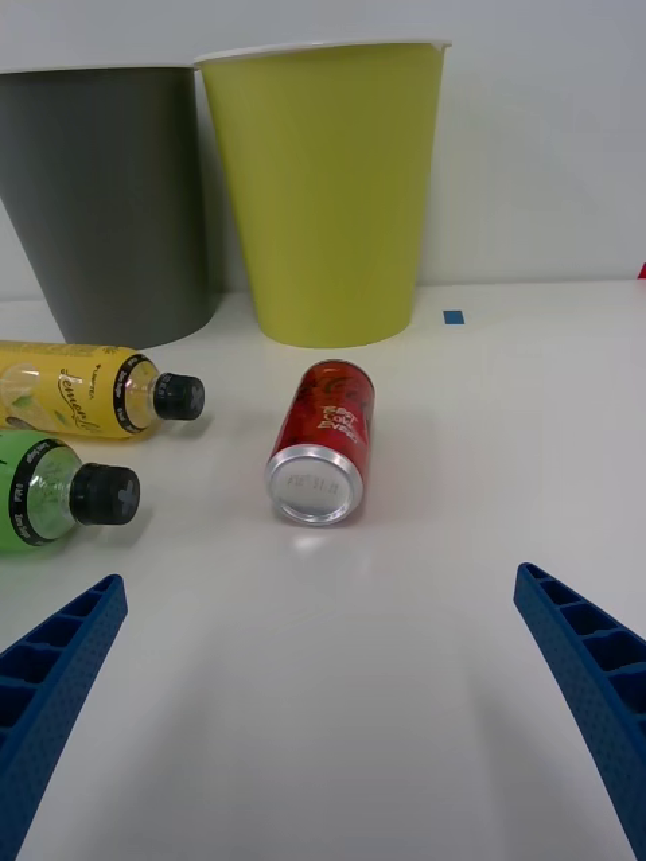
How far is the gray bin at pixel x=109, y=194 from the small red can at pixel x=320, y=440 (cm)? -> 30.6 centimetres
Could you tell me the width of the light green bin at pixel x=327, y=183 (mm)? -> 175 millimetres
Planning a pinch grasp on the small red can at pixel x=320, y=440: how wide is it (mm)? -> 50 millimetres
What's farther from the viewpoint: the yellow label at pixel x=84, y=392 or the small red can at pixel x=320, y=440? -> the yellow label
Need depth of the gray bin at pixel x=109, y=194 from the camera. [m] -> 0.426 metres
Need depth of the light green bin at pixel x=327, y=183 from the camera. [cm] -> 40.2 centimetres
